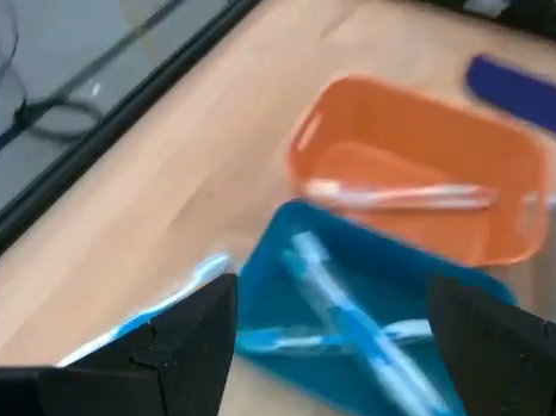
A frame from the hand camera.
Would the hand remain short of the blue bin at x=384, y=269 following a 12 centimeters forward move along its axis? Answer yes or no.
Yes.
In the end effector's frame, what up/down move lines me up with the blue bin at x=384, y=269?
Down: 9.1 centimeters.
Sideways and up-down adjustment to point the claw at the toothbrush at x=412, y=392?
Right: 6.9 centimeters and down: 14.3 centimeters.
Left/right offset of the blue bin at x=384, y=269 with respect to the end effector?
Right: 6.3 centimeters.
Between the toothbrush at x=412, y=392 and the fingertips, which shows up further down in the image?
The toothbrush at x=412, y=392.
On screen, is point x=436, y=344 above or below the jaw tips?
Below.
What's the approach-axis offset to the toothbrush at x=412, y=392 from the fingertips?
About 10.7 centimeters.
